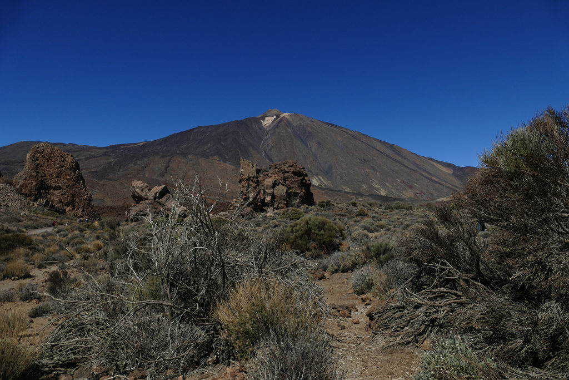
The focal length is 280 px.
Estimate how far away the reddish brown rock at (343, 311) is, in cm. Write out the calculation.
Opposite edges: (331, 308), (356, 308)
Physical span ≈ 38.9 cm
Apparent span = 356 − 331 = 25 px
Distance = focal length × physical span / apparent span = 280 × 38.9 / 25 = 435.7 cm
